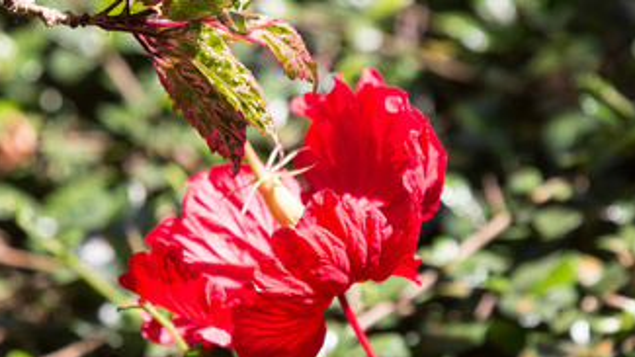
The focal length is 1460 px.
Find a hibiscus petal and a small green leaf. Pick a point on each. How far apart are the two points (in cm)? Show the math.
Hibiscus petal: pixel (221, 225), depth ~ 42.5 cm
Small green leaf: pixel (210, 86), depth ~ 38.7 cm
Offset in the image plane ~ 3.5 cm
Depth offset = 42.5 - 38.7 = 3.8 cm
Straight-line distance = sqrt(offset in the image plane**2 + depth offset**2) = sqrt(3.5**2 + 3.8**2) = 5.2 cm
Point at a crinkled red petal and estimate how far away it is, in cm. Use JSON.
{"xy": [372, 149], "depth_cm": 42.0}
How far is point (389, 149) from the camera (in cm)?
41.6
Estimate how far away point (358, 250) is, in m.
0.40
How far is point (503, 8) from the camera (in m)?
0.70
